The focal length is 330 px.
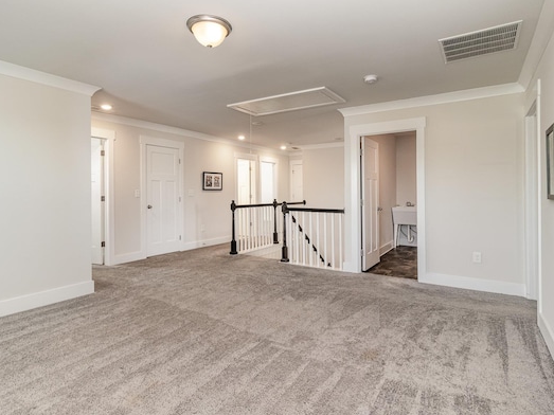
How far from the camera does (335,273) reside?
15.2ft

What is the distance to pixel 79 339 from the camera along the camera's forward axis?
249cm

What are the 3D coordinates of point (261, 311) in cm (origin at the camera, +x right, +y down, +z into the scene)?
(-15, 97, 310)

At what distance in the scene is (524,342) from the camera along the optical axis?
8.18ft

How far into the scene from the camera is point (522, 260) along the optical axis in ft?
12.2

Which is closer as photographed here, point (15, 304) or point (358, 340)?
point (358, 340)

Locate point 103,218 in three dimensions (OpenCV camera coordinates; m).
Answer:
(-2.69, 0.17, 5.03)

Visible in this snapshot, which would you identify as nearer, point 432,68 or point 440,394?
point 440,394

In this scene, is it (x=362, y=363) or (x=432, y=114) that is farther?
(x=432, y=114)

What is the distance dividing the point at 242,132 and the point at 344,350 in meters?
4.95

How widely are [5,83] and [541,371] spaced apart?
15.6 ft

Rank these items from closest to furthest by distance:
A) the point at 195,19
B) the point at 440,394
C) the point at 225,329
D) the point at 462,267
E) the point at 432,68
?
the point at 440,394 < the point at 195,19 < the point at 225,329 < the point at 432,68 < the point at 462,267

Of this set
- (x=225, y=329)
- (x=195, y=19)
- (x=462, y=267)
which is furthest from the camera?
(x=462, y=267)

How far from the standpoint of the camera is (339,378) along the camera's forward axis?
1.99 m

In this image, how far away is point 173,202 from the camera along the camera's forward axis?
19.8 feet

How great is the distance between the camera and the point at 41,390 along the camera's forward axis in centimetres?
184

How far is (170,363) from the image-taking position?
7.00ft

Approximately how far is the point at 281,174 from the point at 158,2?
23.9 ft

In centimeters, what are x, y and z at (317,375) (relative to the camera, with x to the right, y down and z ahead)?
(24, 101, 202)

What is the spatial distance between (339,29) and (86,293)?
3632mm

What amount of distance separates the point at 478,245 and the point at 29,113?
502cm

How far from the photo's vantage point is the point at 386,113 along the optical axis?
4.44 meters

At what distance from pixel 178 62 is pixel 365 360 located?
2.87 metres
